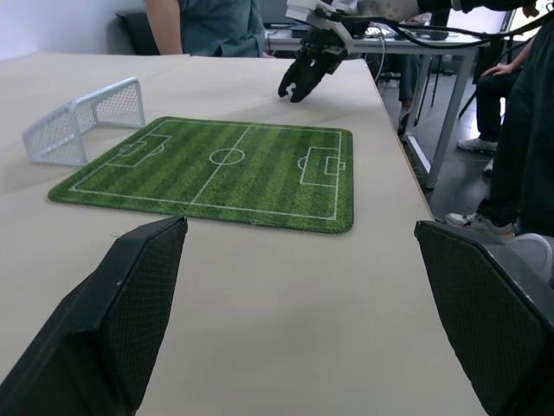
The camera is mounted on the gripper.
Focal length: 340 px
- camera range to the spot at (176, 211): 23.6 centimeters.
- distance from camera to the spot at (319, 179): 27.6 centimeters.
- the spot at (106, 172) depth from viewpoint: 28.6 centimeters.
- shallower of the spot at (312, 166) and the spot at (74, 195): The spot at (74, 195).
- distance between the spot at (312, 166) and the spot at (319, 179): 2.5 centimeters.
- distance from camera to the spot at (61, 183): 27.1 centimeters.
